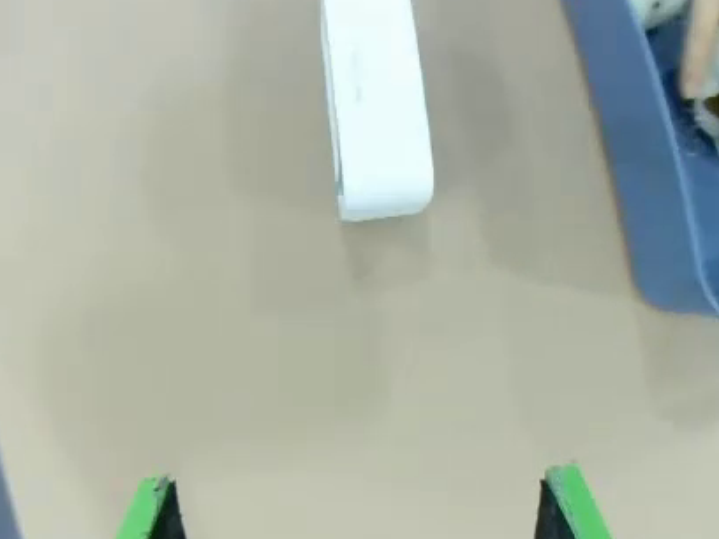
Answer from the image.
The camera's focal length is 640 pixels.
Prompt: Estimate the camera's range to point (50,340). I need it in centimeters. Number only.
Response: 37.1

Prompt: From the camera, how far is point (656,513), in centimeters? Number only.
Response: 38.8

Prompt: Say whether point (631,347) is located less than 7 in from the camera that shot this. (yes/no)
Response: No

